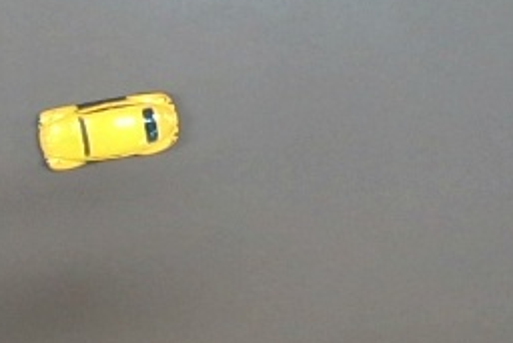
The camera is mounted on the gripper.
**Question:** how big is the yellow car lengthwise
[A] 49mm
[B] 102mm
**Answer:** B

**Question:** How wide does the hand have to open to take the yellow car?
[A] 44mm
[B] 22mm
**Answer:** A

